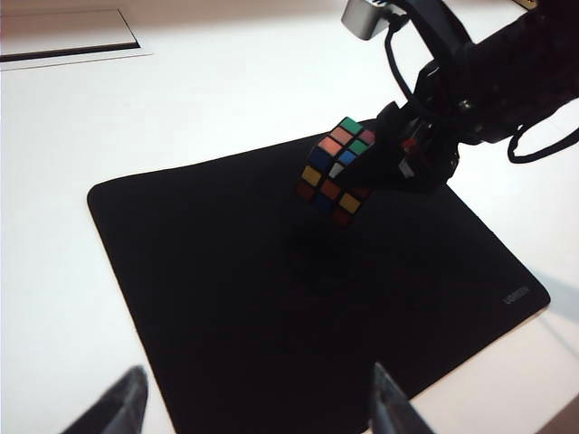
**In this image, is the cube near (x=336, y=170) less than 100 millimetres from the tips of the fingers?
(a) No
(b) Yes**
a

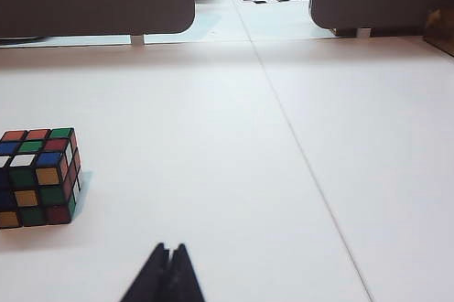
**In this image, is the cube near (x=33, y=177) less than 110 millimetres from the tips of the fingers?
(a) Yes
(b) No**
b

